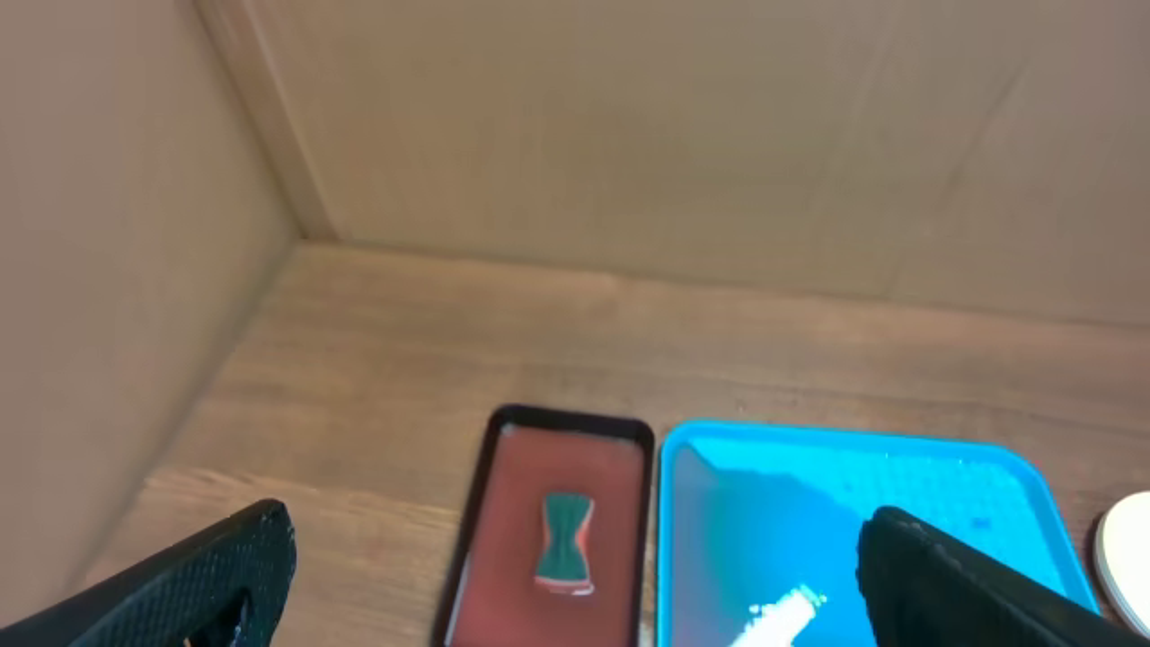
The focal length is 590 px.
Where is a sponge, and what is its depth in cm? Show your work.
Pixel: (566, 543)
Edge pixels: (564, 493), (564, 592)
Span in the image = 592 - 493 = 99 px
Real span ≈ 9.6 cm
Depth = focal length * real span / span in the image = 590 * 9.6 / 99 = 57.2 cm
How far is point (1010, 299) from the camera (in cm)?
78.6
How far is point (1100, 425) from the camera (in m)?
0.692
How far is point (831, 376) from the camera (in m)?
0.743
